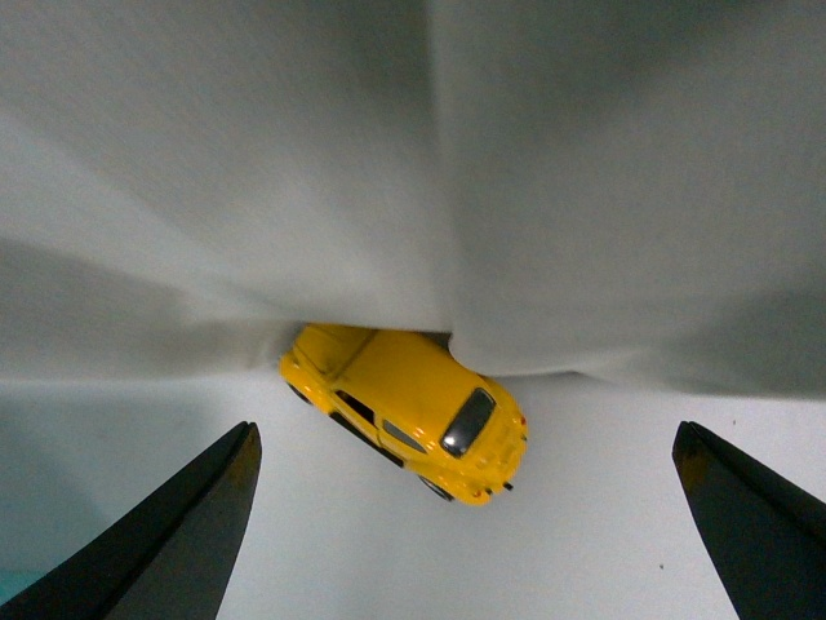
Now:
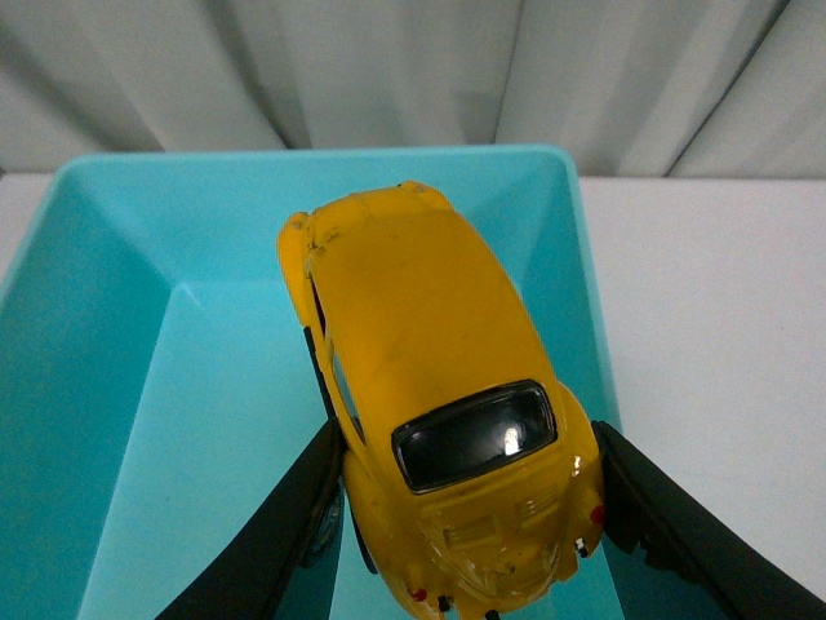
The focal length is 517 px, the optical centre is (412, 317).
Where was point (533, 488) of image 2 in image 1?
moved
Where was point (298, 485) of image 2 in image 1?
on the gripper
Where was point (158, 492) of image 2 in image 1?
out of view
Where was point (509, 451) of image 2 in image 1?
moved
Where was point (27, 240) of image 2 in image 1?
out of view
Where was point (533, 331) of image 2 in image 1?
moved
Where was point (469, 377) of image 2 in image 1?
moved
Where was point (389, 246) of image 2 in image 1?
moved
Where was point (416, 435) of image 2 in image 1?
moved
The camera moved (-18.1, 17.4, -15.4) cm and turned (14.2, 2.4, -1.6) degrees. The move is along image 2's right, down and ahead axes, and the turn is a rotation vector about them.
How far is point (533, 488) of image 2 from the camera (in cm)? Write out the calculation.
Same point in image 1: it moved, so can't triangulate
Depth by eye ≈ 7.8 cm
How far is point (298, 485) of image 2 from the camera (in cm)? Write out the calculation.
Same point in image 1: it moves with the camera, so can't triangulate
Depth by eye ≈ 7.6 cm
